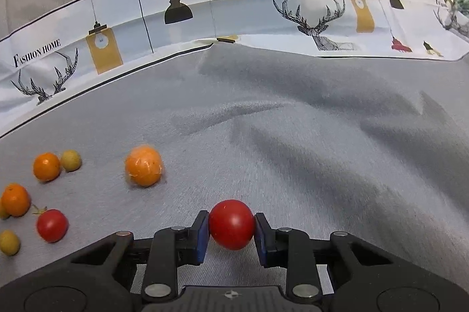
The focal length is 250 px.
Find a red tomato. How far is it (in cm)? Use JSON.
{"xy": [232, 225], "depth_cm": 12.4}
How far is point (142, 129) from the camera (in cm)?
29.6
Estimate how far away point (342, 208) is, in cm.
18.2
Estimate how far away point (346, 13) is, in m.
0.483
